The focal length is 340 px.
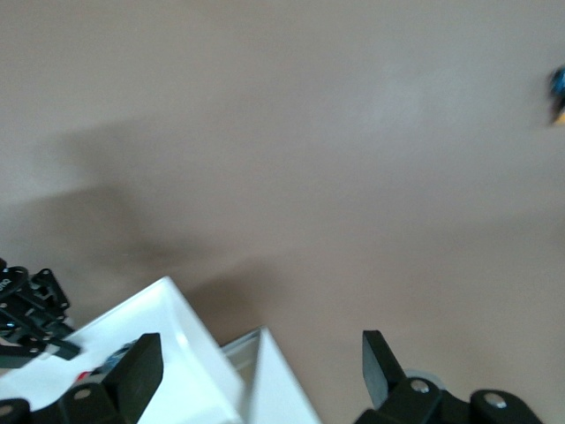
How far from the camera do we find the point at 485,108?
1.709ft

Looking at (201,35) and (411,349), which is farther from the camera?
(411,349)

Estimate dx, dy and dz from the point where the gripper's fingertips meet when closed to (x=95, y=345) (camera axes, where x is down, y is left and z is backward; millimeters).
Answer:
(99, 216, -243)

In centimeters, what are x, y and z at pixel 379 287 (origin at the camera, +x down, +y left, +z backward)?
(12.1, -15.4, -55.6)

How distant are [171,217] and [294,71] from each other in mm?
296

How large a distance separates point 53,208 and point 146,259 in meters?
0.168

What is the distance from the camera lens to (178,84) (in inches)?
20.37

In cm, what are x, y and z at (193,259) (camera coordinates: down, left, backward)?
(7.4, 14.6, -55.1)

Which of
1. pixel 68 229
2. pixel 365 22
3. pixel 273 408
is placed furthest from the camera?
pixel 68 229

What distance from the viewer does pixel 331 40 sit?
0.509m

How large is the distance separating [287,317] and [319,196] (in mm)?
205

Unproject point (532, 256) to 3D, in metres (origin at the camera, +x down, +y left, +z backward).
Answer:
(0.070, -0.403, -0.550)

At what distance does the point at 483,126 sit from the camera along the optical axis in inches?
20.64

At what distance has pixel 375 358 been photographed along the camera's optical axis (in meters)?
0.125

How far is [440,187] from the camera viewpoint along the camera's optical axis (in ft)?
1.760

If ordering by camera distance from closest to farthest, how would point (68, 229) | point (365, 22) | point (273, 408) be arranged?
point (273, 408)
point (365, 22)
point (68, 229)

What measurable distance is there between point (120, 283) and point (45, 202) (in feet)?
0.569

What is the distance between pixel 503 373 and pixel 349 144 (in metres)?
0.470

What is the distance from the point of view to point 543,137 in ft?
1.726

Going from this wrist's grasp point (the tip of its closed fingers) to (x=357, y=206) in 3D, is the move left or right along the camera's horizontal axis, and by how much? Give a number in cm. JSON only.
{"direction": "right", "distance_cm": 12.7}

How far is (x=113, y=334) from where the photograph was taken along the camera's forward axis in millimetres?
405

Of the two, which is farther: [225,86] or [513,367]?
[513,367]

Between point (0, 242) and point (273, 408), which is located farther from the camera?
point (0, 242)

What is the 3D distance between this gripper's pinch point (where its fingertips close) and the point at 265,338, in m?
0.392

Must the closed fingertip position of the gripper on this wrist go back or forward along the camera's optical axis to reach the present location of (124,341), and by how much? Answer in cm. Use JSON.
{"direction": "forward", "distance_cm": 24.9}

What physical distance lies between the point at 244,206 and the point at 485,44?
441mm

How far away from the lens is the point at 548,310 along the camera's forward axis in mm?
562
